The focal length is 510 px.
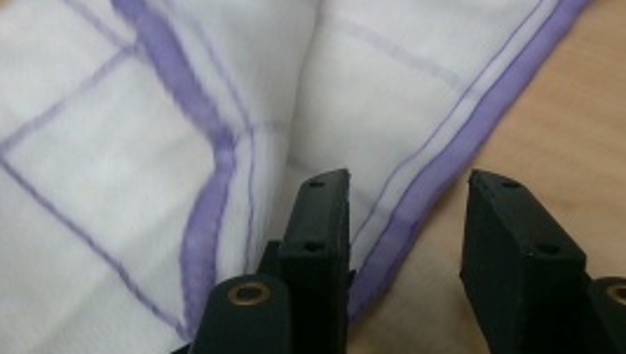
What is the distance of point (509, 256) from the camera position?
0.07 meters

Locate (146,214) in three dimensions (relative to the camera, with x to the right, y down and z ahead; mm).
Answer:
(-42, 10, 134)

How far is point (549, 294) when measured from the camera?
0.07 meters

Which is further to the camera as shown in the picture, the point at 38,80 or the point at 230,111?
the point at 38,80

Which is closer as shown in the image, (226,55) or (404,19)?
(226,55)

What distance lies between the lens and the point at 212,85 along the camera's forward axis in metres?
0.13

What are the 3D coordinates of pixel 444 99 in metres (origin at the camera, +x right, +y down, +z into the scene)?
(0.037, -0.022, 0.140)

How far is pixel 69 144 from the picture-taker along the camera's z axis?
149 millimetres

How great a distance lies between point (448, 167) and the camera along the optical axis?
12.8cm

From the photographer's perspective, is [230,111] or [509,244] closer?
[509,244]

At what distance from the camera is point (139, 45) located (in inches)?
6.50

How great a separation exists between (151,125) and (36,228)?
0.04 meters

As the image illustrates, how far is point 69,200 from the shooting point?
0.457ft

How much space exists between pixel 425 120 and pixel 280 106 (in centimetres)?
4.0

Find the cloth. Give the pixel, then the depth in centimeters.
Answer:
(73, 181), 14.2 centimeters

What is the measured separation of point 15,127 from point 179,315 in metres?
0.09

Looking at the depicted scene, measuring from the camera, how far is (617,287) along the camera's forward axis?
65mm

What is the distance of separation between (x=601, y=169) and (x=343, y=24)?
0.09 metres
